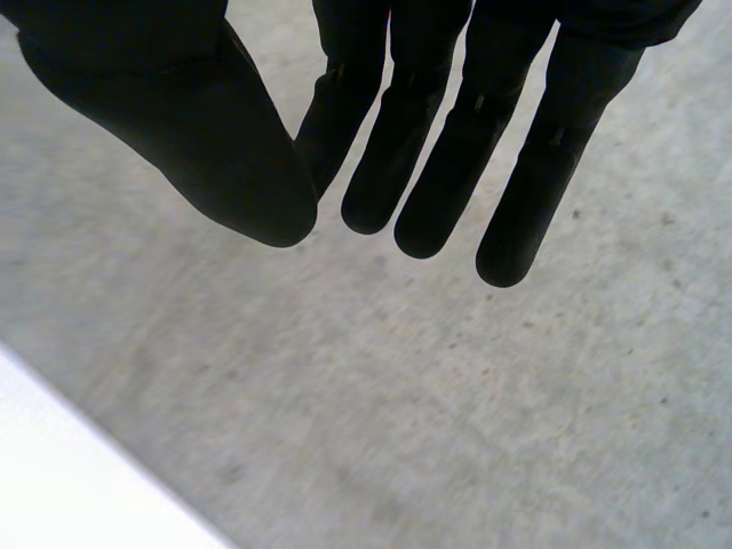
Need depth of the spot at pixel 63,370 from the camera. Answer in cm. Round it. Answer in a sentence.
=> The spot at pixel 63,370 is at a depth of 61 cm.
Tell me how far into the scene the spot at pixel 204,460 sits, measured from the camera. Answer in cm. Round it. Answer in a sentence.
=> Measured from the camera, the spot at pixel 204,460 is 58 cm away.
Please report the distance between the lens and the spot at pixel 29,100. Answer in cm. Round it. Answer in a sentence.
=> Measured from the camera, the spot at pixel 29,100 is 65 cm away.
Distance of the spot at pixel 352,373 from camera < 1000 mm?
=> Yep.
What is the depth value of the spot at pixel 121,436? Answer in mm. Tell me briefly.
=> The spot at pixel 121,436 sits 592 mm from the camera.
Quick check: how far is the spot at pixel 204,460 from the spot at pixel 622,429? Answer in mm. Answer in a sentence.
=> The vector from the spot at pixel 204,460 to the spot at pixel 622,429 has a length of 520 mm.
